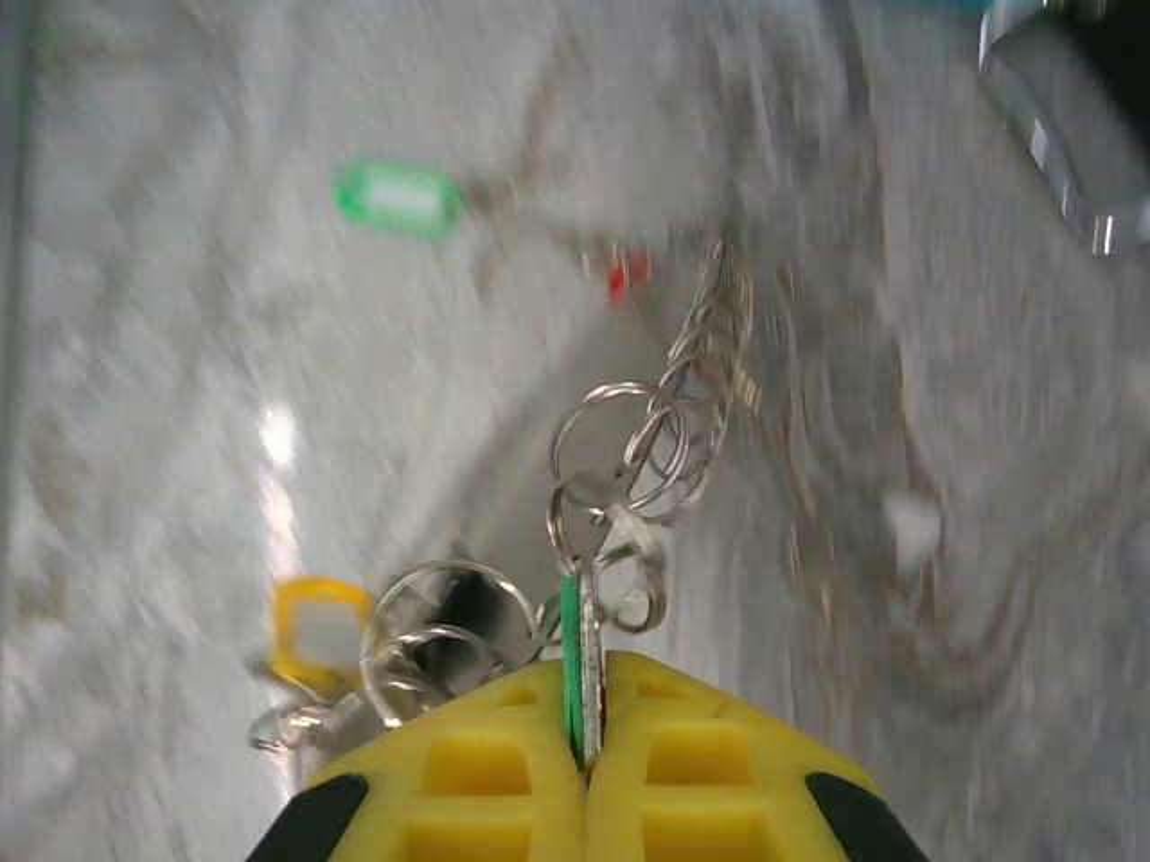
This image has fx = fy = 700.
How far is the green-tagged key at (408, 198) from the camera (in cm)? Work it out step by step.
Real size ≈ 5.0 cm
Endpoints: (335, 186), (463, 208)
Size in pixels = √((463 - 335)² + (208 - 186)²) = 130 px
Distance from the camera = focal length · real size / size in pixels = 700 · 5.0 / 130 = 26.9 cm
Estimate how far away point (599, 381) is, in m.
0.24
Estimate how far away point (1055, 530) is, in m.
0.22
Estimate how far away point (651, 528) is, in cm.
22.7
